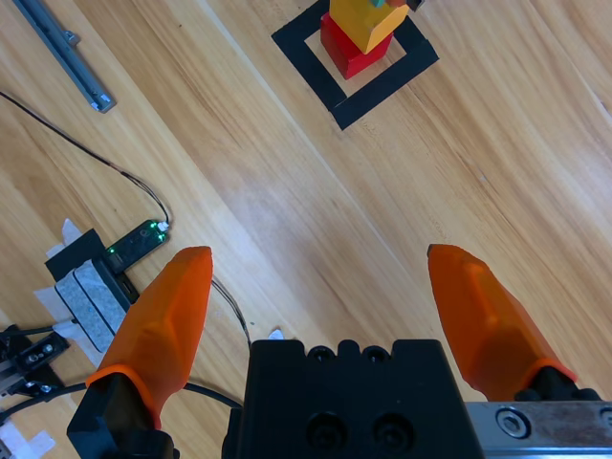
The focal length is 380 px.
The camera depth at the spot at pixel 509,405 is 0.077 m.
Relative to the camera, the spot at pixel 323,103 sits at a depth of 0.322 m.
The spot at pixel 203,30 sits 0.320 m from the camera.
